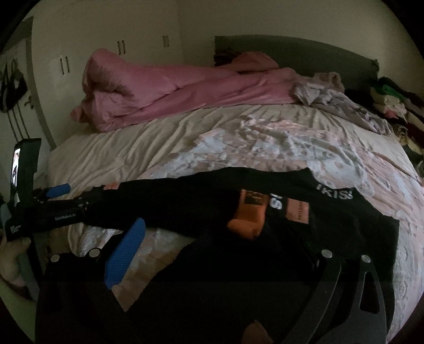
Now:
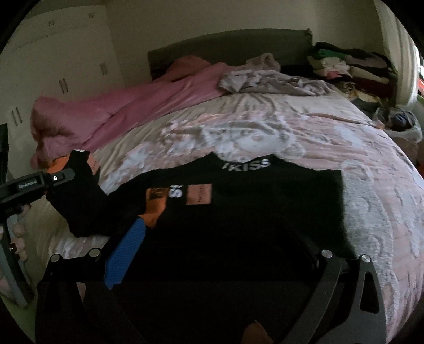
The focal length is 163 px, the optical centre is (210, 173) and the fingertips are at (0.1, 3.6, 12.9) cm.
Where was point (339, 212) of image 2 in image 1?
[393, 257]
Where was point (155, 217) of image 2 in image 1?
[258, 228]
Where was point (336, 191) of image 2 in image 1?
[394, 239]
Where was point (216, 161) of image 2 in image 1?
[311, 179]
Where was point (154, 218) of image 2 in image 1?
[257, 229]
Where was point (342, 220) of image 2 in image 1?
[393, 265]
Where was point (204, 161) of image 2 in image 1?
[299, 175]
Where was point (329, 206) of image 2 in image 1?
[388, 250]
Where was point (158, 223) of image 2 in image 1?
[259, 235]
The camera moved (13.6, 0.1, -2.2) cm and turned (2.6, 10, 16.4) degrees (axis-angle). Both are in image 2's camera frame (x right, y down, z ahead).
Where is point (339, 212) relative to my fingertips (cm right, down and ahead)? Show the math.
In image 1: (393, 257)
Lens distortion: too large to triangulate
Estimated depth: about 18.1 cm
Right of the camera: about 19.2 cm
Down from the camera: about 5.7 cm
Offset = (right, down, depth) - fingertips = (19.2, 5.7, 18.1) - (0.1, 3.6, 12.9) = (19.1, 2.1, 5.2) cm
If I closed now, would that point be between the fingertips? no
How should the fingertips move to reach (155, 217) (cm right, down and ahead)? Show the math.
In image 1: (258, 228)
Lens distortion: too large to triangulate
Estimated depth: about 24.0 cm
Right of the camera: about -8.6 cm
Down from the camera: about 6.9 cm
Offset = (right, down, depth) - fingertips = (-8.6, 6.9, 24.0) - (0.1, 3.6, 12.9) = (-8.7, 3.3, 11.1) cm
If I closed now, would that point be between the fingertips? no
